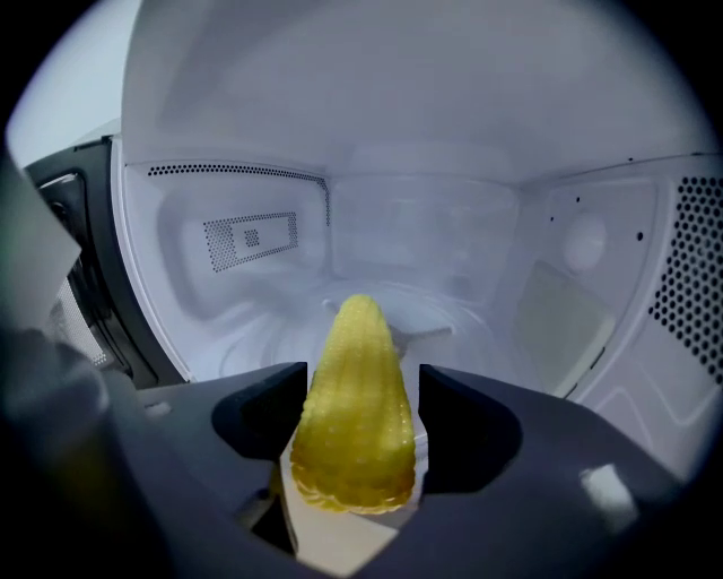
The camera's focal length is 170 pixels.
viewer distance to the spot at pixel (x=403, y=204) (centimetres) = 24
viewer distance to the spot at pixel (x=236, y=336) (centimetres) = 16
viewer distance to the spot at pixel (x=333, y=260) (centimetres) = 32
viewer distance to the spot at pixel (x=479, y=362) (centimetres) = 14
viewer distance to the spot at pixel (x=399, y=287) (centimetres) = 26
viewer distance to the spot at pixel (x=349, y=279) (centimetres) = 29
